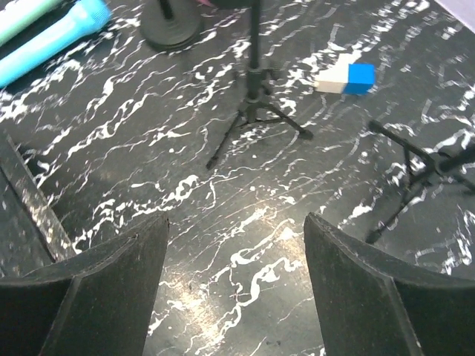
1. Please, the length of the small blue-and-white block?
Roughly 84 mm.
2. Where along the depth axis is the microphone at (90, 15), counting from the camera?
Roughly 464 mm.
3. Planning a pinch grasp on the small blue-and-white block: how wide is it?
Roughly 41 mm.
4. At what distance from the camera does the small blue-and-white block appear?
Roughly 423 mm.
